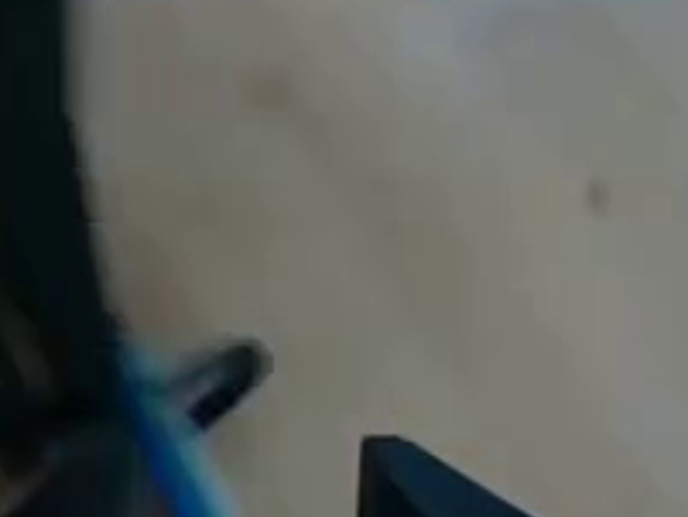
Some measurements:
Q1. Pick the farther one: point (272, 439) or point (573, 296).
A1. Point (573, 296)

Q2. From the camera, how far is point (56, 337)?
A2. 14.2cm

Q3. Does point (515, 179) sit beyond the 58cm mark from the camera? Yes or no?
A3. No

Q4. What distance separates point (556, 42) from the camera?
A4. 28.2cm

